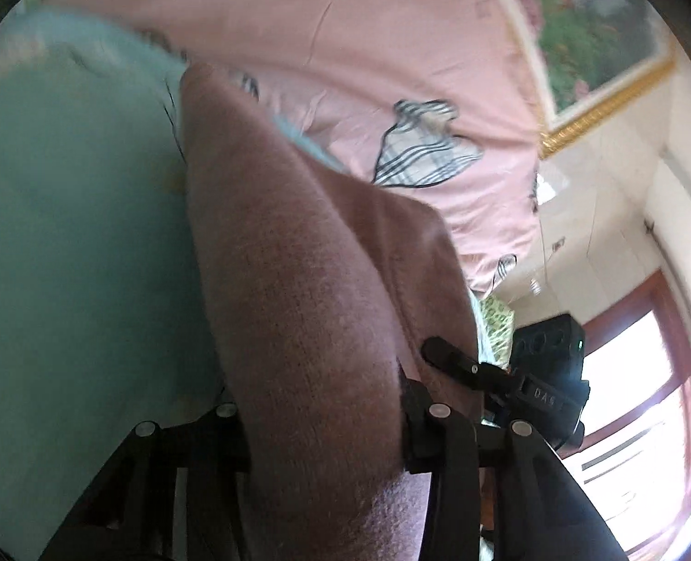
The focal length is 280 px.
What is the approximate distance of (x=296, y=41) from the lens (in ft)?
0.579

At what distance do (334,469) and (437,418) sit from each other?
0.109 feet

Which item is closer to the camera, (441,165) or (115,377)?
(115,377)

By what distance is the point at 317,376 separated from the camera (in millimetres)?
74

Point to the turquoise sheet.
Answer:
[73,214]

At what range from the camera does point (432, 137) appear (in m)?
0.320

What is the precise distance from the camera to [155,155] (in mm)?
157

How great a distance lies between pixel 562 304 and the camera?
159.6 cm

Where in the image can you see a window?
(637, 407)

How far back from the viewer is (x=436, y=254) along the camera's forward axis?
169 millimetres

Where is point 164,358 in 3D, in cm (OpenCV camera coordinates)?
(-9.3, 4.0, 12.1)

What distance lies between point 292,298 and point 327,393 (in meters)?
0.029

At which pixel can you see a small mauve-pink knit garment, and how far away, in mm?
(302, 269), 87 mm

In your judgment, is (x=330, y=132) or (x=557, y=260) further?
(x=557, y=260)

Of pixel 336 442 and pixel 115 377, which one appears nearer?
pixel 336 442

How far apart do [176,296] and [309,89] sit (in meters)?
0.216

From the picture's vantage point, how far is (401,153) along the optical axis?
331mm

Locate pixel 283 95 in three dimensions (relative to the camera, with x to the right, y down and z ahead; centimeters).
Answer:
(-5.6, -17.5, 22.1)

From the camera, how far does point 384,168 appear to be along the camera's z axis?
347 mm

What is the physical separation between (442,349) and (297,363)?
0.287 feet
